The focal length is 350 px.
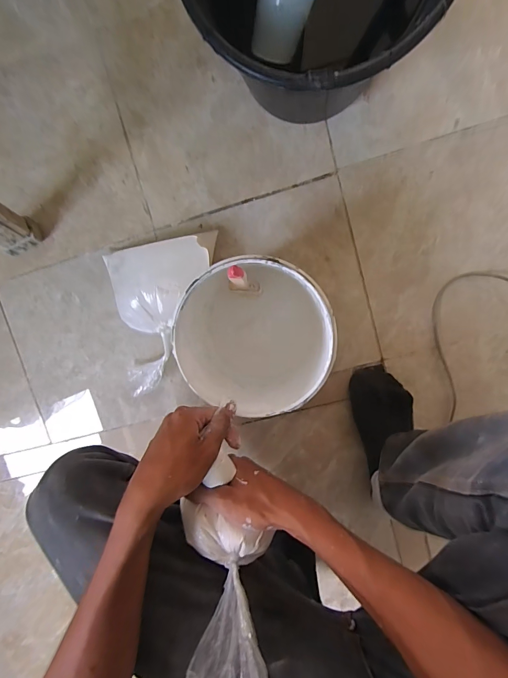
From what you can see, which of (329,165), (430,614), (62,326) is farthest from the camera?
(62,326)

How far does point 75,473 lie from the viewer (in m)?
0.367

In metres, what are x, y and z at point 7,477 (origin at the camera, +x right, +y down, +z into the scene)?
(-0.450, 0.252, 0.631)

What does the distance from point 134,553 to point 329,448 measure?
0.365m

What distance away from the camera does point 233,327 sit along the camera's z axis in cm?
55.0

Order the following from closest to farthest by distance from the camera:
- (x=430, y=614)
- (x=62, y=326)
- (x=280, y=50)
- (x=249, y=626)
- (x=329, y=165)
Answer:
(x=430, y=614)
(x=249, y=626)
(x=280, y=50)
(x=329, y=165)
(x=62, y=326)

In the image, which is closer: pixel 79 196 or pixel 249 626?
pixel 249 626

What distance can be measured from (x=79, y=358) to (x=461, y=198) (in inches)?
25.46

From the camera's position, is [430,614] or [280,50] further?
[280,50]

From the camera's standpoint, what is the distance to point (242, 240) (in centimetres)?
54.1

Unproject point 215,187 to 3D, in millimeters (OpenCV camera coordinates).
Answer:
(-60, -234, 537)

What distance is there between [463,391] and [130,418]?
0.543 meters

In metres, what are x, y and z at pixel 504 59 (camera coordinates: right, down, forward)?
(0.342, -0.381, 0.472)

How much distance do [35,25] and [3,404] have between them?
0.595 meters

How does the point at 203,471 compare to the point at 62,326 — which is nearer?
the point at 203,471

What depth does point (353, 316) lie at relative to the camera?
54.9cm

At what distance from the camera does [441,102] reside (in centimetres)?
48.8

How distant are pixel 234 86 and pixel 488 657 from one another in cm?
66.6

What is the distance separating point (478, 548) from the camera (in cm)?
25.2

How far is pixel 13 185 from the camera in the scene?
0.537m

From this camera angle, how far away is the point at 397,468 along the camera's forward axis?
1.499 ft

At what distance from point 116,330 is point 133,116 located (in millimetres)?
327

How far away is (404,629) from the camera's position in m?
0.254
